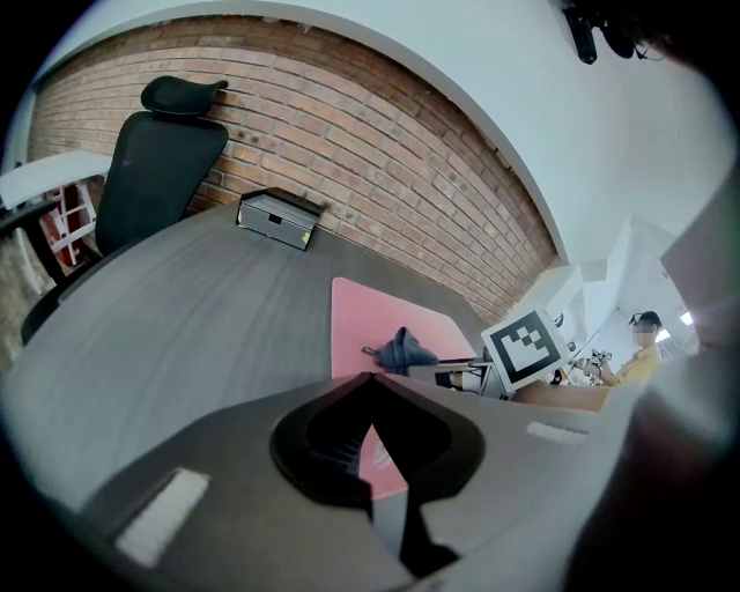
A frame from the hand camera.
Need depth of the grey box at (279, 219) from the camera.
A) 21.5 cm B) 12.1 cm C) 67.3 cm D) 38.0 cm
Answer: D
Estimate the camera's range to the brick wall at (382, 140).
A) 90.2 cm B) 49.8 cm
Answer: B
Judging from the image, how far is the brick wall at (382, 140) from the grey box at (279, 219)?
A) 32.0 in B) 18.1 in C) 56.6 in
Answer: B
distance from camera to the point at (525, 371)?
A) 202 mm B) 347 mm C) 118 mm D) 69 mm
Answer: C
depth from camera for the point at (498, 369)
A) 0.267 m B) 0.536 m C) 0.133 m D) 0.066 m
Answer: C
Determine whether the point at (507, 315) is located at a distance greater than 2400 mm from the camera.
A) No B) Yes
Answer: A
